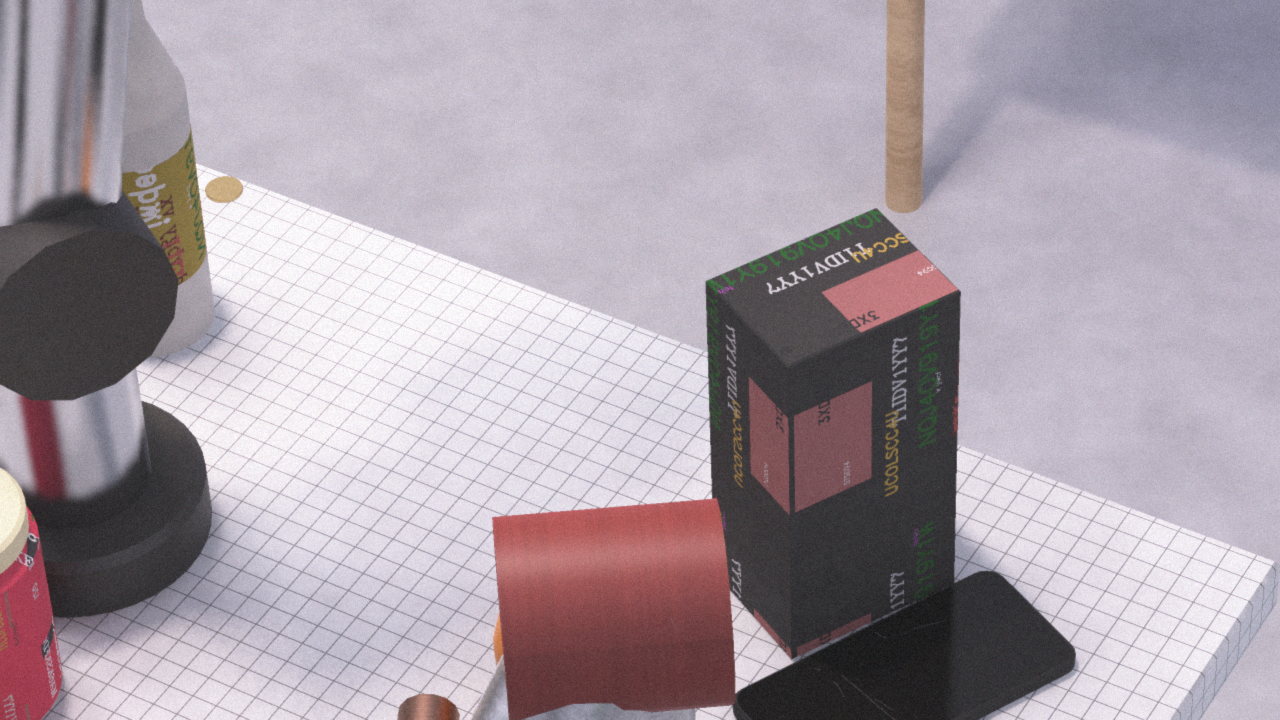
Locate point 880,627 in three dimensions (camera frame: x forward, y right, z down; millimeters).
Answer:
(1942, 106, 117)

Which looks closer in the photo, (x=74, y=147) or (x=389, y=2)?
(x=74, y=147)

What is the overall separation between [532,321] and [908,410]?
11.21 inches

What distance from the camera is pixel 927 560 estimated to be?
6.400 ft

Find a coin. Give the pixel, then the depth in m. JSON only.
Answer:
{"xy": [224, 189], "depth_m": 2.185}

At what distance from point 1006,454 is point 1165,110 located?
40.4 cm

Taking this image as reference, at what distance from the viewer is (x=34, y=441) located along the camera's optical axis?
1.931 metres

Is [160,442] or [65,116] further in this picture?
[160,442]

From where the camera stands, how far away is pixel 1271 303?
3234 mm

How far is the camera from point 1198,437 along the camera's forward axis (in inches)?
123.35

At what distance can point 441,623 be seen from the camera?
1.964 metres

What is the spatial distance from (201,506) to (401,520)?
0.093m

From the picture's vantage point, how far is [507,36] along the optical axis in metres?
3.494

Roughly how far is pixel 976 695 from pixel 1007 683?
1.5 centimetres

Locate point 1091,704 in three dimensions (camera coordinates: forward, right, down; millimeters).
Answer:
(1916, 196, 149)

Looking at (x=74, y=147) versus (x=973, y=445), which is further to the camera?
(x=973, y=445)

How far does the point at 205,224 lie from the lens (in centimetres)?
216.9

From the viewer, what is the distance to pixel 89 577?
1.953 metres
